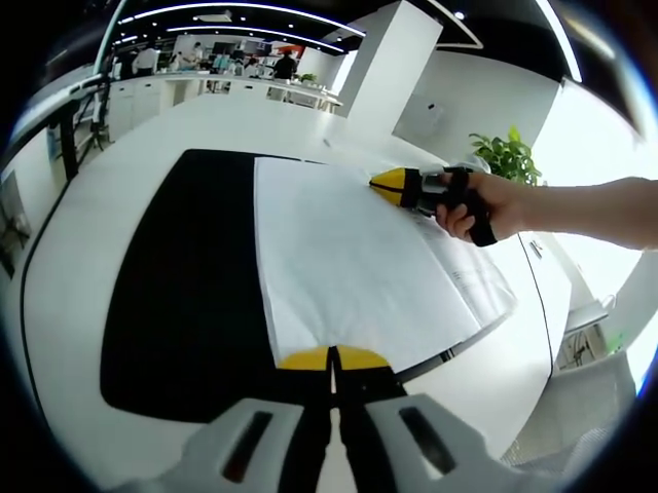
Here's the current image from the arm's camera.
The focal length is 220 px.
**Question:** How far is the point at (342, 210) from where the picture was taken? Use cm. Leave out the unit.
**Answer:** 24.0

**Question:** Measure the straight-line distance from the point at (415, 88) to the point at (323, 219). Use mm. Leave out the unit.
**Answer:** 3942

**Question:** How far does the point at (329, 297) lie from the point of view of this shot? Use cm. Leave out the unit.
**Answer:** 15.1

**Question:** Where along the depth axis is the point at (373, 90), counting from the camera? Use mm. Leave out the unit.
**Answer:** 2227

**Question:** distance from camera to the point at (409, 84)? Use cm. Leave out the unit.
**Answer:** 221.9

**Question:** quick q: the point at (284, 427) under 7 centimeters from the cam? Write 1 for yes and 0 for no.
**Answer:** 1

